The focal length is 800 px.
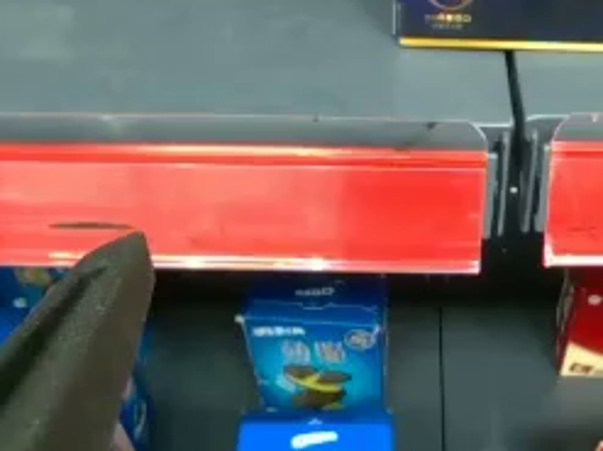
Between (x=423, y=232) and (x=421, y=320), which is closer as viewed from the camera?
(x=423, y=232)

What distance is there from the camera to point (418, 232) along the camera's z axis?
27.0 cm

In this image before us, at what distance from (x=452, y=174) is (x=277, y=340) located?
35.0 cm

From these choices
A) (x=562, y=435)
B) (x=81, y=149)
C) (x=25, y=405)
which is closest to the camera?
(x=25, y=405)

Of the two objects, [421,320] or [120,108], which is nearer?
[120,108]

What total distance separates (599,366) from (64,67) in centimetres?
51.9

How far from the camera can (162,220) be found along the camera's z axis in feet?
0.910

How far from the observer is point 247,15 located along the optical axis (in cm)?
30.8

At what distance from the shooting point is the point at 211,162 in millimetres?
266

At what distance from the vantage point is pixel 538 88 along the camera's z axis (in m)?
0.267

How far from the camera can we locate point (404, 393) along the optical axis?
0.669 meters

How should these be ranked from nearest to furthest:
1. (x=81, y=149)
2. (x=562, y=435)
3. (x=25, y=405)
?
(x=25, y=405), (x=81, y=149), (x=562, y=435)

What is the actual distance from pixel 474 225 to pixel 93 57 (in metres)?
0.144

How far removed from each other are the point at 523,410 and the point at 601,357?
80 millimetres

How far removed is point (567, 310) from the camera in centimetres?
63.1

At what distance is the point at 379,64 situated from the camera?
28.3 cm

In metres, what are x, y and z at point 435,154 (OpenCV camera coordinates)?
(0.043, -0.022, 0.256)

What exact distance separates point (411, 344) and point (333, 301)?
154mm

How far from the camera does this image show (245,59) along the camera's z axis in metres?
0.290

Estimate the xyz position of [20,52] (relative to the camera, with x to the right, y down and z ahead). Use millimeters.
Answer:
(-96, -60, 301)

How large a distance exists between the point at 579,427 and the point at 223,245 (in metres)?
0.461

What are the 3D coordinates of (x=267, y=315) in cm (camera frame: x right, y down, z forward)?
(-2.3, 6.4, 57.5)

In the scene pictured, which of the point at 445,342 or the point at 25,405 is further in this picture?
the point at 445,342
